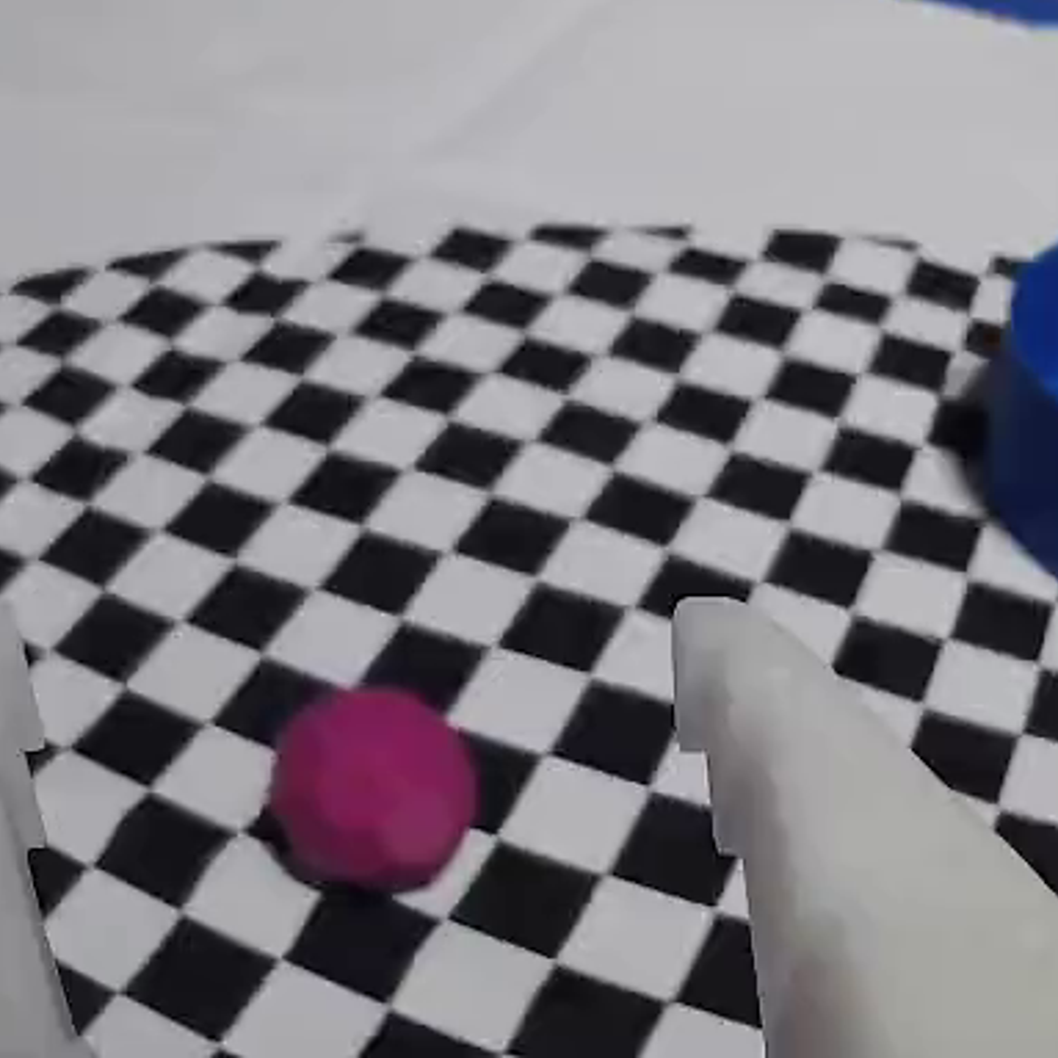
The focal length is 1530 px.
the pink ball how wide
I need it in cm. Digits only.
3.3
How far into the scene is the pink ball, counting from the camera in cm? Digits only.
22.8
